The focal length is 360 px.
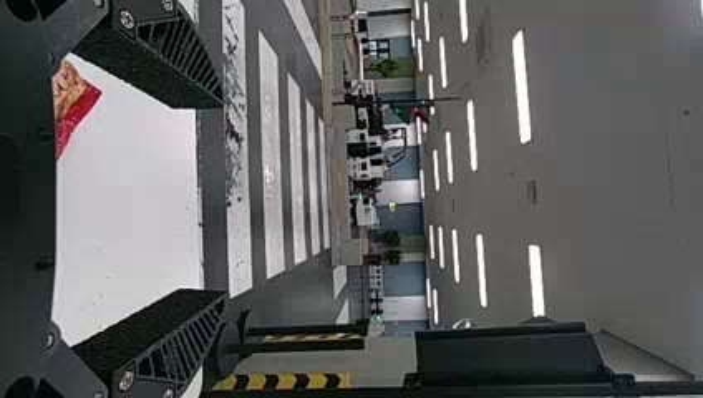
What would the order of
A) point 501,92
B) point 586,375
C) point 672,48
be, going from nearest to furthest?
point 586,375 < point 672,48 < point 501,92

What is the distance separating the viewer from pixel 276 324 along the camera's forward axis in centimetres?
333.3

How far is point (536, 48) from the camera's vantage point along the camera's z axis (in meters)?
3.716

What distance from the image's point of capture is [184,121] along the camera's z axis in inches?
23.76

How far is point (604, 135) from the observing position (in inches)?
103.79

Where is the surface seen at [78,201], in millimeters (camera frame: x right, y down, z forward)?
(-301, 4, 386)

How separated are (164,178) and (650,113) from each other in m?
2.671

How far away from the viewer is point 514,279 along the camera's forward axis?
185.07 inches

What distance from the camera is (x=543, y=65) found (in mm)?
3563

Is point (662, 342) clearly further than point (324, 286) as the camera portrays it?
No

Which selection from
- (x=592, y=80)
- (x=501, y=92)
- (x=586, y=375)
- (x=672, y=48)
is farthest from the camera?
(x=501, y=92)

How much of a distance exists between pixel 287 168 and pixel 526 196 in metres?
2.766

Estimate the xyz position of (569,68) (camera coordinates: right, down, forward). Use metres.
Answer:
(1.822, -1.105, 3.066)

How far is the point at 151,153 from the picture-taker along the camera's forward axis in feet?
1.681

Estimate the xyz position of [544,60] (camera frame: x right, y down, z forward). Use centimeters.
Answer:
(185.0, -135.3, 353.0)

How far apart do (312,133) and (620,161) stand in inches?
157.45

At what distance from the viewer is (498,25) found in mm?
4837

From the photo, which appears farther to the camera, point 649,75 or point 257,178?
point 257,178

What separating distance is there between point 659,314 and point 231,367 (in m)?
2.687

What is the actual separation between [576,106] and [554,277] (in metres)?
1.654

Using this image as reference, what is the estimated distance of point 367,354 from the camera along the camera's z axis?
261.8cm

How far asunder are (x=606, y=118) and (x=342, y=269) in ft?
20.064

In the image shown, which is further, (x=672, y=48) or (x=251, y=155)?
(x=251, y=155)
